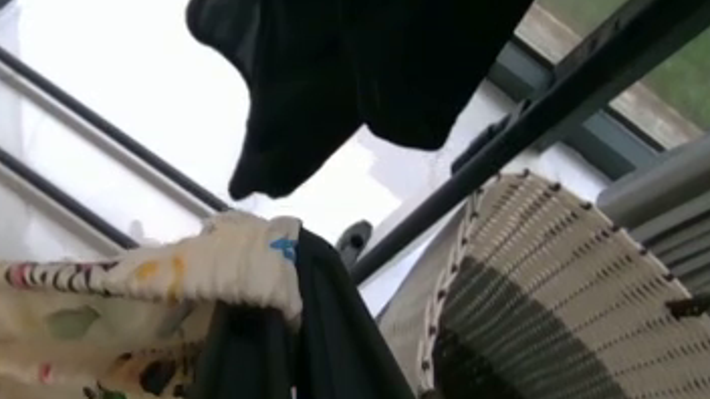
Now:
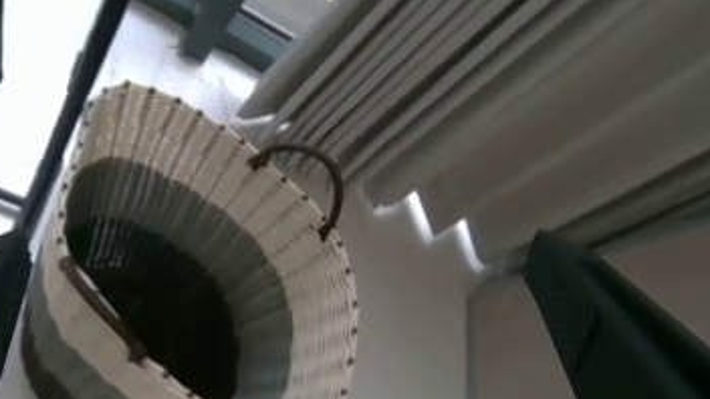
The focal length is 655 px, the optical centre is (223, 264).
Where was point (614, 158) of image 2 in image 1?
out of view
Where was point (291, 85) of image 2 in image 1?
[661, 204]
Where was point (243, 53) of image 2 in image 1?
[591, 153]
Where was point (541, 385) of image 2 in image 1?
out of view
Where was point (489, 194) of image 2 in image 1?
out of view
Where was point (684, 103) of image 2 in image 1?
out of view
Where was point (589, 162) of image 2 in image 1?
out of view
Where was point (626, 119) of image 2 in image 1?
out of view
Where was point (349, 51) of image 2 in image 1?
out of view
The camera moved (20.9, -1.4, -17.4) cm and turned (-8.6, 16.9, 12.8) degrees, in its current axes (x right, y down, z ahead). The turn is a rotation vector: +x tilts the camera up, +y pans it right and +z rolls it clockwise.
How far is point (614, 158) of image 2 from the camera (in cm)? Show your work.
Match in image 1: out of view, so can't triangulate
Depth ≈ 152.2 cm
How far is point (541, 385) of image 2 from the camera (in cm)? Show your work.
Match in image 1: out of view, so can't triangulate
Depth ≈ 158.8 cm
